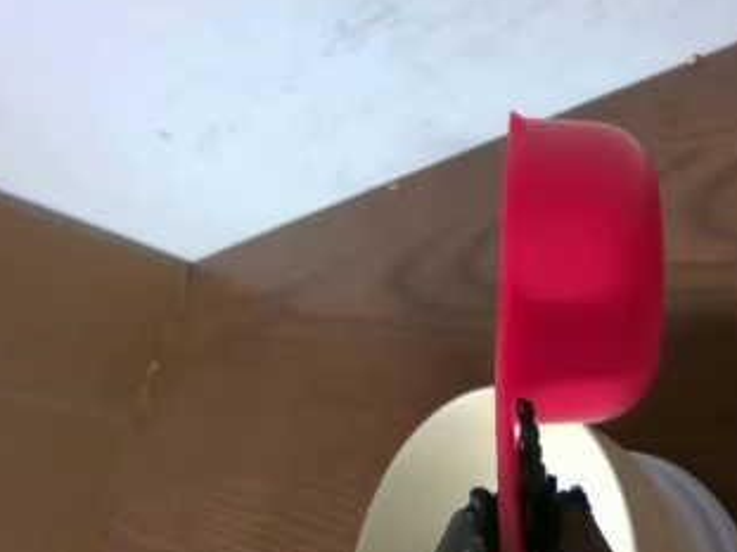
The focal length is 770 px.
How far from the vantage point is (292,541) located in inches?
24.39

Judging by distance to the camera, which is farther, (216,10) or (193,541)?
(193,541)

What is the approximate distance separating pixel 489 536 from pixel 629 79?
437 mm

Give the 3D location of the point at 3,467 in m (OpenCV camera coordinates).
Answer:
(-0.400, 0.216, 0.934)

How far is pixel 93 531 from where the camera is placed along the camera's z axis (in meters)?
0.966

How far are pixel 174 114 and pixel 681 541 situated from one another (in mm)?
540

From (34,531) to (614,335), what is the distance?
971 mm

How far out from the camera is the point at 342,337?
2.198 ft

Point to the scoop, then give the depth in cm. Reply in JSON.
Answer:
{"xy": [577, 294], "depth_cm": 10.1}

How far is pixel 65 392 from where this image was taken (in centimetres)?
97.8

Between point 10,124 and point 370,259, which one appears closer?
point 370,259

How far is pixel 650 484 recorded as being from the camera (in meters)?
0.290

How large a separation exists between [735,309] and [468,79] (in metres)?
0.246

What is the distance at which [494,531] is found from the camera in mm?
89

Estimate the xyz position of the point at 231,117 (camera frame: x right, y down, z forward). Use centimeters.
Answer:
(-10.8, -12.9, 65.7)

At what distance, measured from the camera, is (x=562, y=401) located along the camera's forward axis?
0.100m

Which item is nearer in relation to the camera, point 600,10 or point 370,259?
point 600,10

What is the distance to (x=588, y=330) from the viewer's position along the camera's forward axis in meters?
0.100
